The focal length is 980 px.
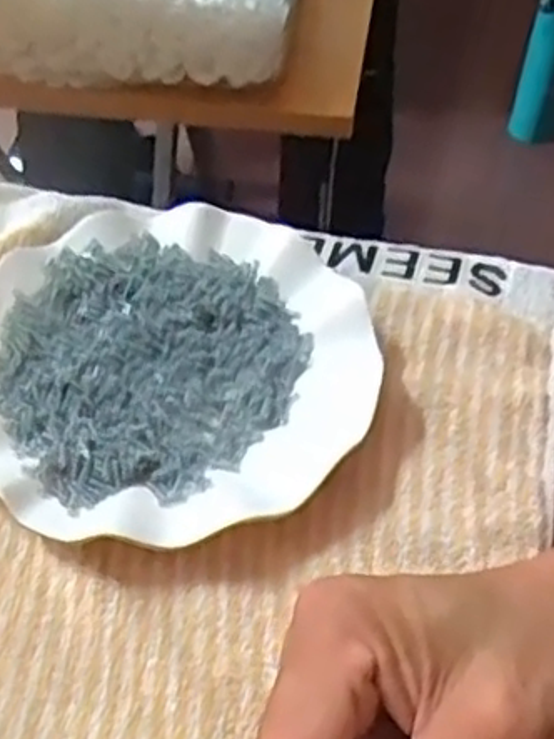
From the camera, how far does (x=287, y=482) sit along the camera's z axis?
38.5 centimetres

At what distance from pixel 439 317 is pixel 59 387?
0.602ft

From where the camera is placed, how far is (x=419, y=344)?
1.520 ft

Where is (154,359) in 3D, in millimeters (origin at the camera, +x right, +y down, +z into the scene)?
(-54, -4, 429)

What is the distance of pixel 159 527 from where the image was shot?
1.191 ft

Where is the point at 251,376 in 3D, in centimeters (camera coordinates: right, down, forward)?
(-1.2, 0.3, 43.0)

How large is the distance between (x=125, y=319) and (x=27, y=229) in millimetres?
88

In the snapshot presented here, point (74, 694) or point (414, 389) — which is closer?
point (74, 694)

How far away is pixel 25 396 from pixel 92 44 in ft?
0.798

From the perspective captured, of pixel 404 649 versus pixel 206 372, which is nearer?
pixel 404 649

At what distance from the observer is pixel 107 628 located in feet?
1.163

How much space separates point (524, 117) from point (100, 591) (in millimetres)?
1329

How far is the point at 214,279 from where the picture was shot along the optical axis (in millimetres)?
461

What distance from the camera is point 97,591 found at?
0.363m

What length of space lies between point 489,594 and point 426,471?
13.8 centimetres

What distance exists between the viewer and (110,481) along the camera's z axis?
384 mm

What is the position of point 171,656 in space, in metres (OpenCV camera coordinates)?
(-0.038, 0.104, 0.346)

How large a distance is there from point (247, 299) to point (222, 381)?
0.045 meters

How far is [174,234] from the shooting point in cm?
47.5

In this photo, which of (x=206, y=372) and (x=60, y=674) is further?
(x=206, y=372)

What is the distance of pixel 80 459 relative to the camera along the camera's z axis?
388mm

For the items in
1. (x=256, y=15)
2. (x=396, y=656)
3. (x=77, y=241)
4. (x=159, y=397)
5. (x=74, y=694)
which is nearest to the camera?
(x=396, y=656)

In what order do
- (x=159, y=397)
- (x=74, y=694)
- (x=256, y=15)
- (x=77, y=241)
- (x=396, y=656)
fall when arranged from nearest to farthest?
(x=396, y=656), (x=74, y=694), (x=159, y=397), (x=77, y=241), (x=256, y=15)
